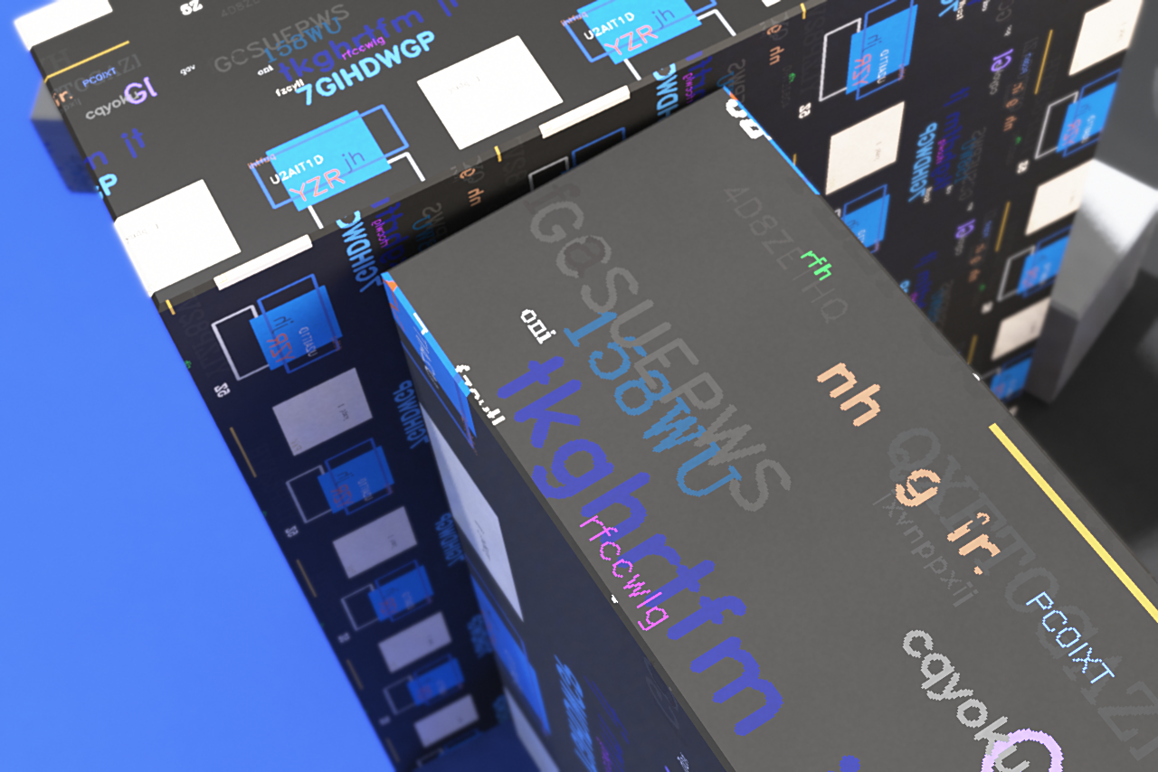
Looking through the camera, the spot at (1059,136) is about 13.2 inches away.
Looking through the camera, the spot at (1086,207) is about 17.5 inches away.
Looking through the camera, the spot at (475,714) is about 16.6 inches away.
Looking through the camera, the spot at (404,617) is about 14.2 inches away.
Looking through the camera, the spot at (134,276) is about 20.0 inches away.
